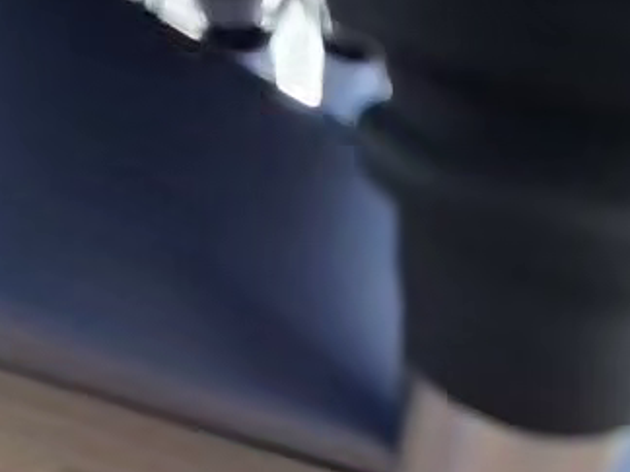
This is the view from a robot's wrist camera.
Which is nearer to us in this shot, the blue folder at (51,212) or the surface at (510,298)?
surface at (510,298)
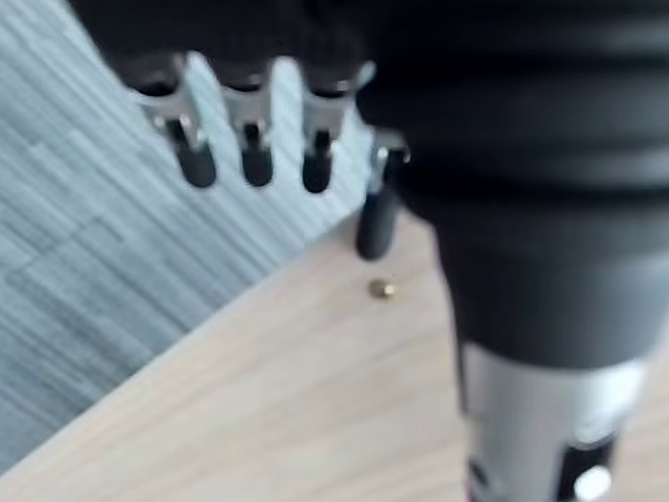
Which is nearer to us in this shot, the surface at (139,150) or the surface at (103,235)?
surface at (103,235)
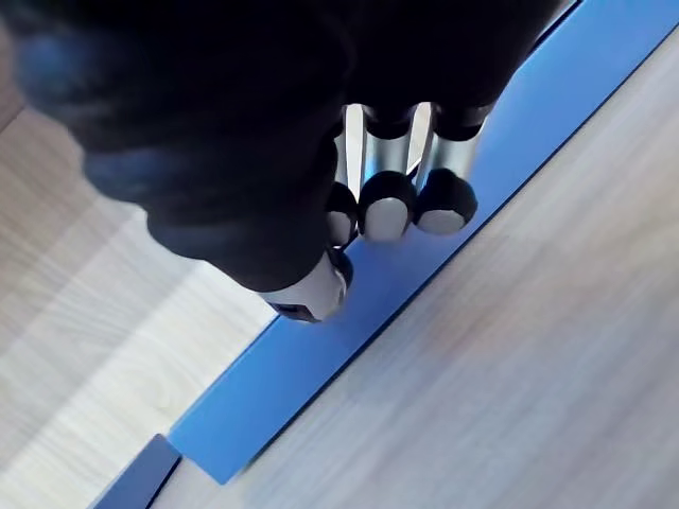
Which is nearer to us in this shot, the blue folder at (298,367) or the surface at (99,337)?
blue folder at (298,367)
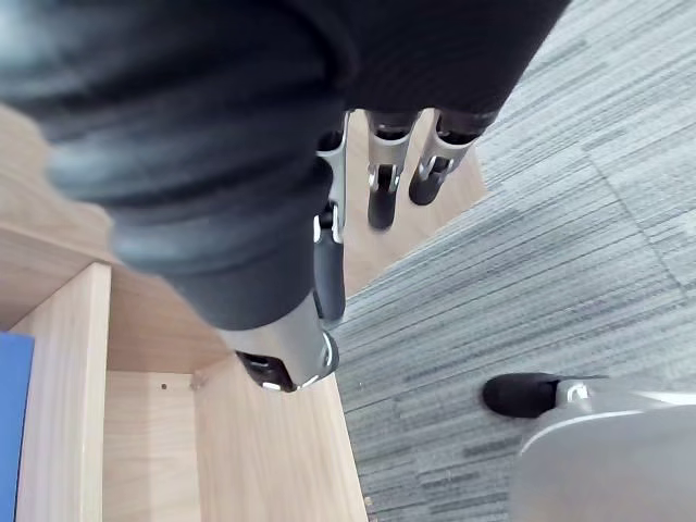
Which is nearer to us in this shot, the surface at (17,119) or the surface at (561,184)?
surface at (17,119)
